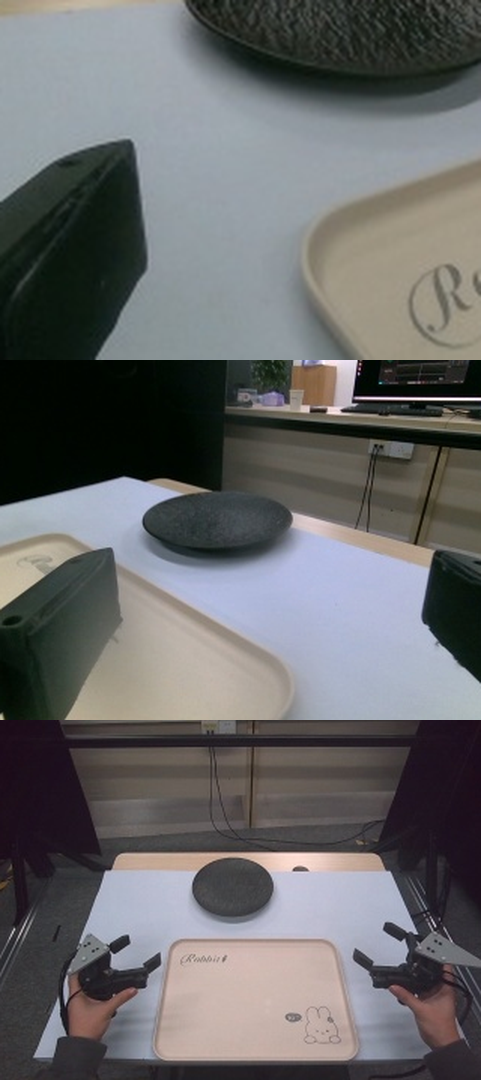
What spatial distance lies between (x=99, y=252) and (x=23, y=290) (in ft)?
0.053

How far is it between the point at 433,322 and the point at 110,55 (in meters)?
0.227

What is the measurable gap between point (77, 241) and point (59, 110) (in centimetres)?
22.7

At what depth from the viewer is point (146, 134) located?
278mm

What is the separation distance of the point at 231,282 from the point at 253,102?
11.9 centimetres

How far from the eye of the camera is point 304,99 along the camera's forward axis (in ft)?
1.015

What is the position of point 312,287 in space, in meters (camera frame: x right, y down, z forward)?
(0.024, 0.035, 0.195)

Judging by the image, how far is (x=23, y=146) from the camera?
26.8 centimetres

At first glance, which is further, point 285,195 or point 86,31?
point 86,31

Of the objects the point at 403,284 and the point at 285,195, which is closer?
the point at 403,284

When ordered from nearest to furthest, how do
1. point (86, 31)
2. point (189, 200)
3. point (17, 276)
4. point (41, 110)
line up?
point (17, 276) < point (189, 200) < point (41, 110) < point (86, 31)

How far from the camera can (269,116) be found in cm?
29.5

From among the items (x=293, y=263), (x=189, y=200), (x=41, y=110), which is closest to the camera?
(x=293, y=263)

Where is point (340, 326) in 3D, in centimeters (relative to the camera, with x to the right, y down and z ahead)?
(3.1, 4.5, 18.5)

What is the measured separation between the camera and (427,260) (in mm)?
215

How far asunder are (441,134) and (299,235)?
108 mm

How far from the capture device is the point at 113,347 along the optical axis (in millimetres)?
191

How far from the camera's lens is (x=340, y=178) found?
10.17 inches

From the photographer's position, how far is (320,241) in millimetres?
216

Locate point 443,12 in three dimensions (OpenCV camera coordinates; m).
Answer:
(0.140, -0.115, 0.384)

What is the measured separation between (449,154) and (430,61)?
0.072 metres

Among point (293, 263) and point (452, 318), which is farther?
point (293, 263)

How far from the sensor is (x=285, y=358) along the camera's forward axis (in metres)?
0.188
